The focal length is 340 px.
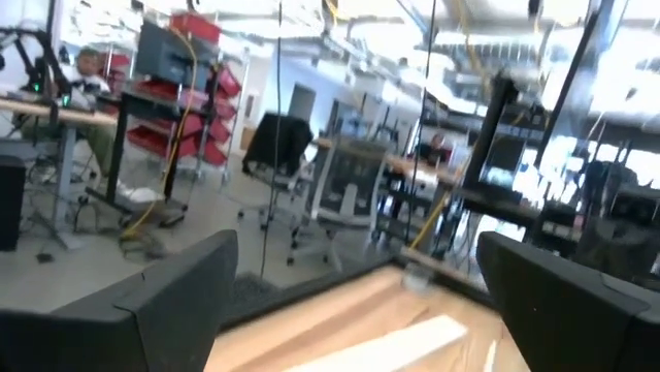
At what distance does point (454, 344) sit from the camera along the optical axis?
49.7 centimetres

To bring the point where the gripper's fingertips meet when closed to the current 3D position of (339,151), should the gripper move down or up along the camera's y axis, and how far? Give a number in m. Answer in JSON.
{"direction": "up", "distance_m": 0.293}

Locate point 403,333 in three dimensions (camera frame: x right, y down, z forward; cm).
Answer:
(10.6, 21.6, 49.7)

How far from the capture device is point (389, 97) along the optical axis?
12.956ft

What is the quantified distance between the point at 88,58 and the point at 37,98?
0.828 m

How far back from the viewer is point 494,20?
326.9 centimetres

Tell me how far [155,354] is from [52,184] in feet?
9.165

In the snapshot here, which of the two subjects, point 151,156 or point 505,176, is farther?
point 151,156

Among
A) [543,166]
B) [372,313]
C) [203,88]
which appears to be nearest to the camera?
[372,313]

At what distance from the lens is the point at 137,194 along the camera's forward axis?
2684 millimetres

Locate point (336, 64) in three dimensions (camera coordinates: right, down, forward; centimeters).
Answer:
(4.6, -143.1, 385.1)

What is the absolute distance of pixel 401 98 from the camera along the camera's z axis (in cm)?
394.9

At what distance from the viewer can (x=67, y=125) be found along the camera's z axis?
6.543ft

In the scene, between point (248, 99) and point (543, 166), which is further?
point (248, 99)

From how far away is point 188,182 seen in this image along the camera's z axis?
3661mm

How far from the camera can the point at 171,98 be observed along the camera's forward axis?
2.558 m

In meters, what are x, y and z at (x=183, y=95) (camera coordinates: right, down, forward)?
(-1.168, -0.725, 2.592)

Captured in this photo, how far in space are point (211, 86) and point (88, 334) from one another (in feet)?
10.022

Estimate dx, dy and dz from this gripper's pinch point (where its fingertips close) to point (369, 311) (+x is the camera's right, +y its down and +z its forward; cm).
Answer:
(4.9, 17.7, 42.5)

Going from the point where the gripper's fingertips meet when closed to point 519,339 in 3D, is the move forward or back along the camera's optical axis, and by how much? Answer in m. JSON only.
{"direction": "back", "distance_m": 0.022}

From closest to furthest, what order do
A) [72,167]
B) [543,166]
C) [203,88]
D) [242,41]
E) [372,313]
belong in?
1. [372,313]
2. [543,166]
3. [72,167]
4. [203,88]
5. [242,41]

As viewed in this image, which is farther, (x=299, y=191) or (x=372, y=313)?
(x=299, y=191)

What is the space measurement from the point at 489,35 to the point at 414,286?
11.666 ft

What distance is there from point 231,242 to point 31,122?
2561mm

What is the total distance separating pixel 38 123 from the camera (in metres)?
1.935

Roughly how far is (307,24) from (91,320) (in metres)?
4.116

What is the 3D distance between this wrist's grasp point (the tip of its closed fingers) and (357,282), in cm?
53.7
